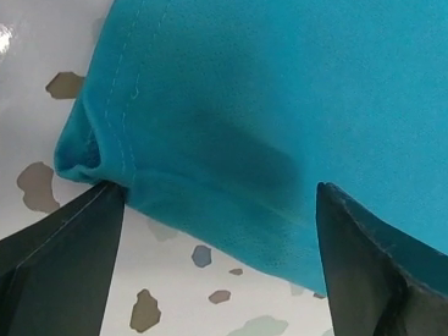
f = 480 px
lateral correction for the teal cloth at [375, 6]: Right: 51 mm
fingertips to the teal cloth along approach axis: 48 mm
